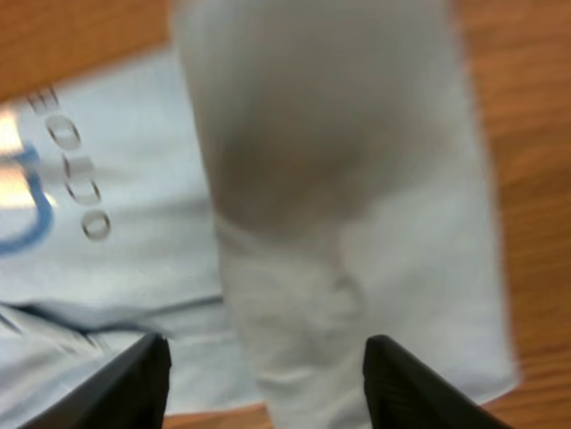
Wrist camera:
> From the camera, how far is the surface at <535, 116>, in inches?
I'd say 6.9 inches.
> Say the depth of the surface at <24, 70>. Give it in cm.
I'd say 17.9 centimeters.
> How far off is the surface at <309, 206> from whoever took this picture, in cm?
Roughly 18.2 centimeters from the viewpoint.
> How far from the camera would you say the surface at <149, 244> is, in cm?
About 19.0 centimeters from the camera.
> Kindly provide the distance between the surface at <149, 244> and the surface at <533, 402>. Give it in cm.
22.0 centimeters
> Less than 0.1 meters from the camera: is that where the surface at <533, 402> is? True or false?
False
